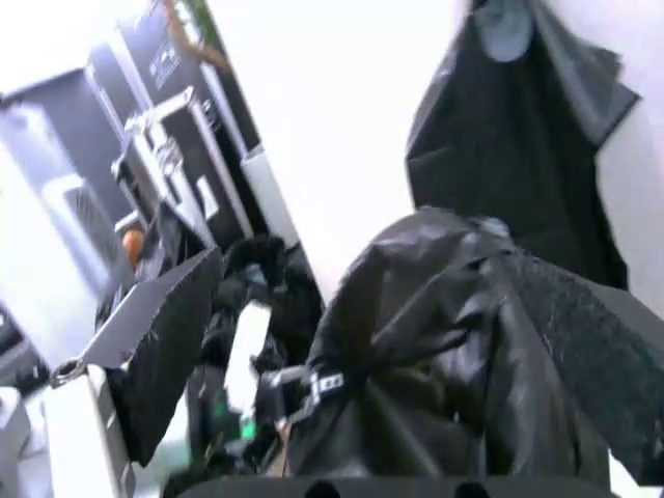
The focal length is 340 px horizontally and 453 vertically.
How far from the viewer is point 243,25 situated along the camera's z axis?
72.9 centimetres

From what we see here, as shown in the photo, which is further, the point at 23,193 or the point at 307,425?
the point at 23,193

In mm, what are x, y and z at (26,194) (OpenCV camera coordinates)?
(-1228, -168, 1364)

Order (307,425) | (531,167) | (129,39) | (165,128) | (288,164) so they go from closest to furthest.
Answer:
(307,425), (531,167), (288,164), (165,128), (129,39)

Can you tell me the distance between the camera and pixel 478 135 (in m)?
0.443

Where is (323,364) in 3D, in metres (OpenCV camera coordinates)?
(-0.005, 0.086, 0.337)

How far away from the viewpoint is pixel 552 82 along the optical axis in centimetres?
35.8

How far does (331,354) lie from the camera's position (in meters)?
0.334

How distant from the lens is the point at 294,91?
71.4 centimetres

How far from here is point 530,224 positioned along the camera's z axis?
45.8cm

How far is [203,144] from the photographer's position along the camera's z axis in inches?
47.86

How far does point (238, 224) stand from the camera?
50.42 inches

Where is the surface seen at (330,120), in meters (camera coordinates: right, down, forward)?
(0.005, -0.195, 0.679)

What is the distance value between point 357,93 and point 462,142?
22.3 centimetres

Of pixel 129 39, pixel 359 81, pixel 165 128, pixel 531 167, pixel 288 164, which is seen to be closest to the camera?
pixel 531 167

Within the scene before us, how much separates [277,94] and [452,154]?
43.3 cm

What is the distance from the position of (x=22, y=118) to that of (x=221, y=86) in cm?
95.2

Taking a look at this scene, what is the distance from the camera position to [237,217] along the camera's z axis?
127.8 centimetres

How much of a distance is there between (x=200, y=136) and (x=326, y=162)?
0.675 m

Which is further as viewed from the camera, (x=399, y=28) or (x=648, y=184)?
(x=399, y=28)

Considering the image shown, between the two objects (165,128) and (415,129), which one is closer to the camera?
(415,129)

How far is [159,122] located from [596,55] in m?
1.175

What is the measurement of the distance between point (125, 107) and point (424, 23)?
7.740 ft
